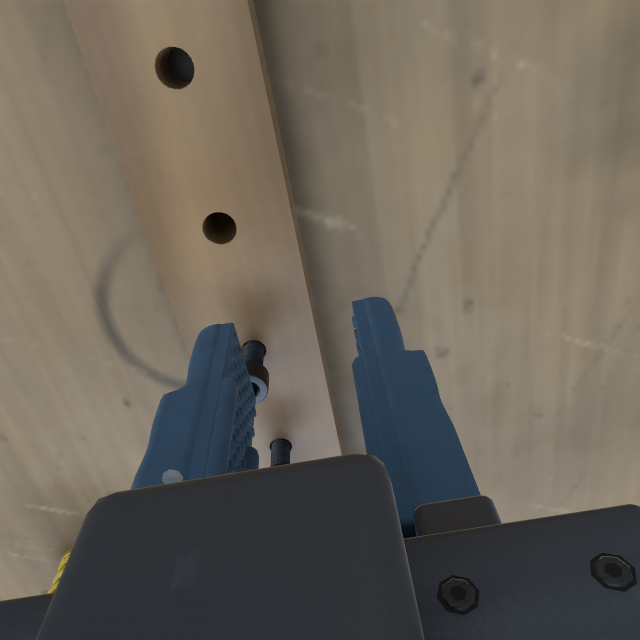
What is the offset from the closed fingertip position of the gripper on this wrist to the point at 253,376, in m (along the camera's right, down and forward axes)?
(-0.017, 0.010, 0.026)

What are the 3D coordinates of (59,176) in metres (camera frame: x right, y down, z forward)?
(-0.094, -0.052, 0.196)

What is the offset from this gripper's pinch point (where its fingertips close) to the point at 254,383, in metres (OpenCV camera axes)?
(-0.018, 0.013, 0.033)

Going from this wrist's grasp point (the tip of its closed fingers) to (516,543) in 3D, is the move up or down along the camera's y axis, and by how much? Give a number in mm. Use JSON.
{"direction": "down", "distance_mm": 18}

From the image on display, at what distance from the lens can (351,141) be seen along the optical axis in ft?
0.638

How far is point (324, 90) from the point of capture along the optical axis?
18.6 centimetres

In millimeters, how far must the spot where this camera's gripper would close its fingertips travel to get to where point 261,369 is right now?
35

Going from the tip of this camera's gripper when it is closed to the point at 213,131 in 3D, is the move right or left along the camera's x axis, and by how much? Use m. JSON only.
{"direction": "left", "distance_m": 0.028}

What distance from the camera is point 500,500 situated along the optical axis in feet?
0.951

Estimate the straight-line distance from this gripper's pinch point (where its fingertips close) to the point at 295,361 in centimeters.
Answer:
5.4

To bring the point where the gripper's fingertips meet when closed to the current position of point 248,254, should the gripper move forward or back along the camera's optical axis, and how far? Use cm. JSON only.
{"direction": "forward", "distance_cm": 3.1}

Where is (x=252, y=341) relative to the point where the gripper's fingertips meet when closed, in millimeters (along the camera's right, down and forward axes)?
(-20, -1, 49)

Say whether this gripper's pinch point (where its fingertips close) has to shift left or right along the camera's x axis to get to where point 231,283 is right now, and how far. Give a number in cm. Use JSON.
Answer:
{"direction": "left", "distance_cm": 2.6}

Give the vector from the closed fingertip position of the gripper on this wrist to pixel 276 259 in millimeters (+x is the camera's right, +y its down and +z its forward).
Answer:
(-10, -30, 32)

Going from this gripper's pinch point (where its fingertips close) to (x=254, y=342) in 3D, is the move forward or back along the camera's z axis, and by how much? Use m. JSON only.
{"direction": "forward", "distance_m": 0.048}

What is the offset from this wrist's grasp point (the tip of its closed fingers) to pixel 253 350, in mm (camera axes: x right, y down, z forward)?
(-19, 2, 44)

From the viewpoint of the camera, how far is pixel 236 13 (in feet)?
0.500

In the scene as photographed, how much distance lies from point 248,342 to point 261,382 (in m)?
0.027

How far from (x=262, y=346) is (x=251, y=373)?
25 millimetres
